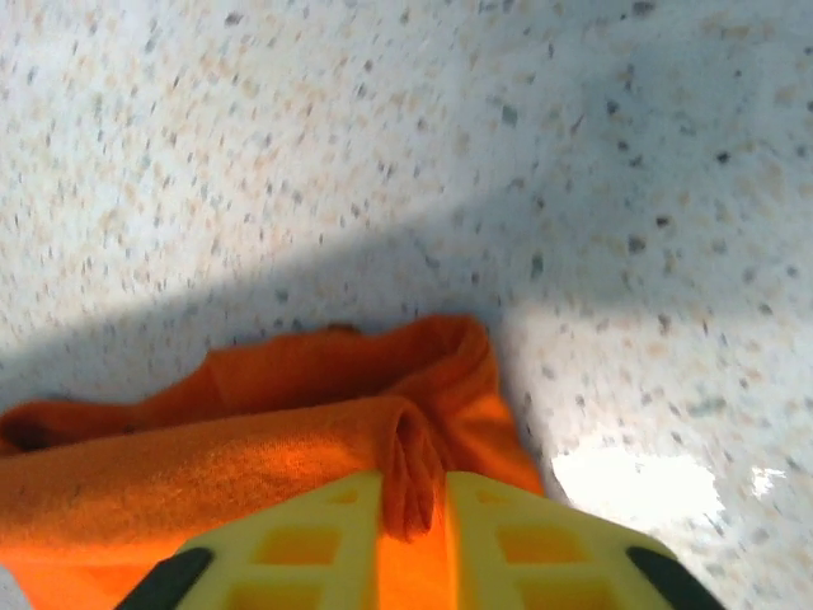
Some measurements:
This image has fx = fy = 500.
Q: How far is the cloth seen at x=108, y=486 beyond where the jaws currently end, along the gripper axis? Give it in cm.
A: 2.8 centimeters
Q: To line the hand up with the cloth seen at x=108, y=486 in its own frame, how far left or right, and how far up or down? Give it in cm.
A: Left 8.1 centimeters / down 2.8 centimeters
